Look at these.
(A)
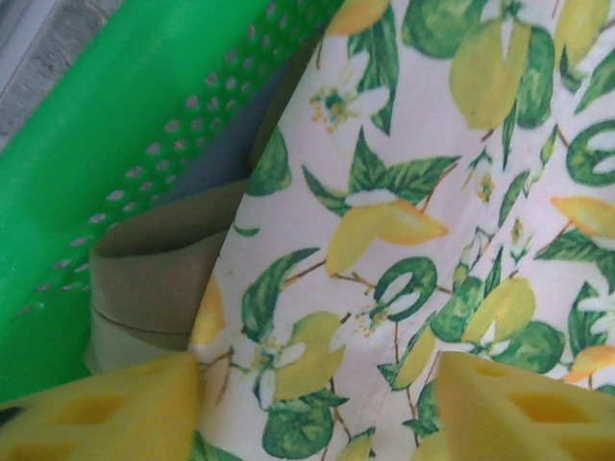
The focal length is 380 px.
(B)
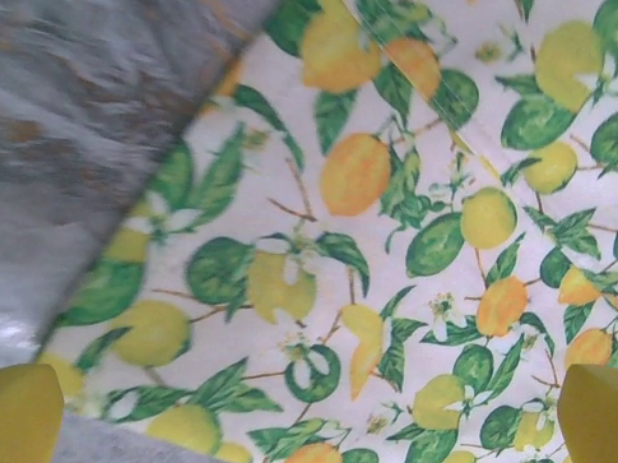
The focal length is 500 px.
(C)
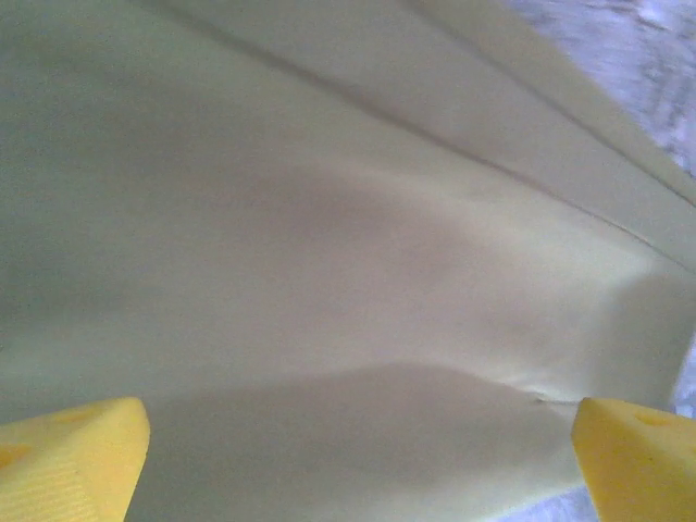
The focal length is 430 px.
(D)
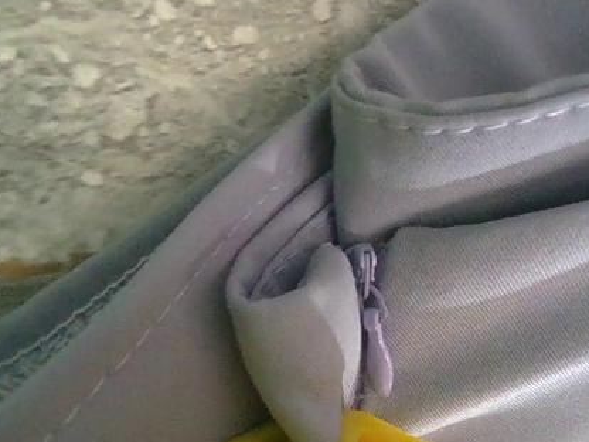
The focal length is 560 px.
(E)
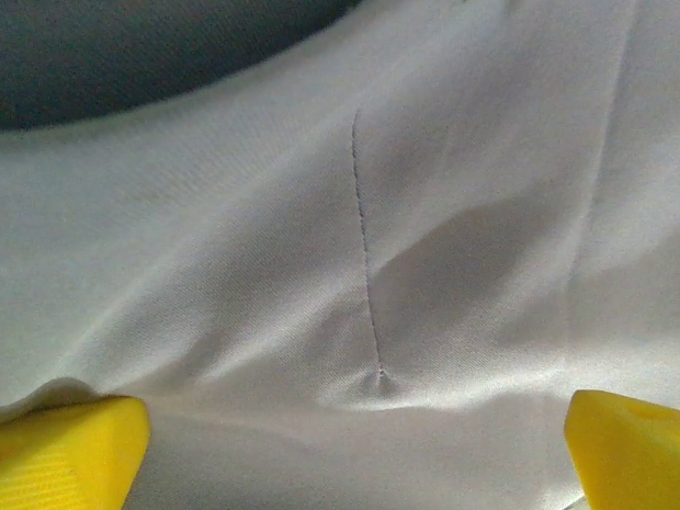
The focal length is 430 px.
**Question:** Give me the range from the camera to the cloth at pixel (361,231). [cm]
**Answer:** 10.1 cm.

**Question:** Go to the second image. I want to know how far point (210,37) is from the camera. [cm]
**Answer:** 11.9 cm.

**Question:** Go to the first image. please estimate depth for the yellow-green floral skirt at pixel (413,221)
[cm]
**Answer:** 9.0 cm.

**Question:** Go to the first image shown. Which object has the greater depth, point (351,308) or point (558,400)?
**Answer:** Point (351,308).

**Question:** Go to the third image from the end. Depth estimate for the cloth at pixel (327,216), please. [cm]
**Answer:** 15.0 cm.

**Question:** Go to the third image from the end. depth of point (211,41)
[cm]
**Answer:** 12.1 cm.

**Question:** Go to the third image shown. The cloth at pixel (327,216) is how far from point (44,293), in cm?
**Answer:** 8.6 cm.

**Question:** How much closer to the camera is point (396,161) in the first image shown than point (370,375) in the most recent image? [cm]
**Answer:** 3.5 cm.

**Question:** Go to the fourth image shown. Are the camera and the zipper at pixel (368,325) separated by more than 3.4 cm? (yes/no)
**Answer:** Yes.

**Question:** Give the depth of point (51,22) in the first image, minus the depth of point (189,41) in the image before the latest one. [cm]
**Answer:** 8.2 cm.

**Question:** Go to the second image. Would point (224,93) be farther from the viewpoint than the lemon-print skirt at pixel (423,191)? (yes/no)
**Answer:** No.

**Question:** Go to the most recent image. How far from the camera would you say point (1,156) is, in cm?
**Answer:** 6.6 cm.

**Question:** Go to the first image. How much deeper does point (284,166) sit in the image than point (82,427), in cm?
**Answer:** 2.4 cm.

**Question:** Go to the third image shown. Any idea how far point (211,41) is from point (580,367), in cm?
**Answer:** 24.4 cm.

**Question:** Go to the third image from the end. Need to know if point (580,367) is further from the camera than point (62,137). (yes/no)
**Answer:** Yes.

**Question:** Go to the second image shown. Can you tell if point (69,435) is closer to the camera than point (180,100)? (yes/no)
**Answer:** No.

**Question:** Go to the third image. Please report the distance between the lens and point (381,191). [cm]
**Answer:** 15.8 cm.

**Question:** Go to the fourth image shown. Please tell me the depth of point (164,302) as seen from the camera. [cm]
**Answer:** 6.8 cm.

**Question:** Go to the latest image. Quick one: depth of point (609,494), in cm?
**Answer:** 7.9 cm.

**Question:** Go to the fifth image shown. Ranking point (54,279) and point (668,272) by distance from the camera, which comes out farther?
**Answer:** Point (668,272).

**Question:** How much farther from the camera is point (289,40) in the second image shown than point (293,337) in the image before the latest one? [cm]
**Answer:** 5.9 cm.

